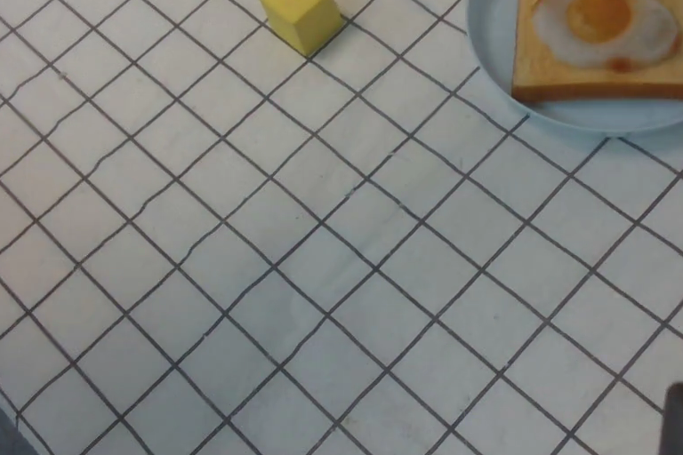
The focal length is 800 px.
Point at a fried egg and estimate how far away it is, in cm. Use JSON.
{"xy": [606, 26], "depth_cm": 50.2}
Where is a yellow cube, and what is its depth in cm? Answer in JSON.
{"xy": [298, 3], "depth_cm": 53.8}
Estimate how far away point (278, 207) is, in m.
0.518
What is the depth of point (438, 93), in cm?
53.7
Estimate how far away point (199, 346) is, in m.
0.485
